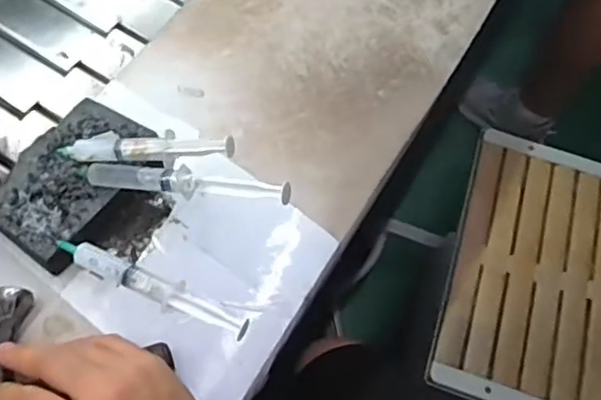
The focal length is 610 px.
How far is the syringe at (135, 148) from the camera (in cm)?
45.1
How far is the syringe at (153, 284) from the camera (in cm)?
42.0
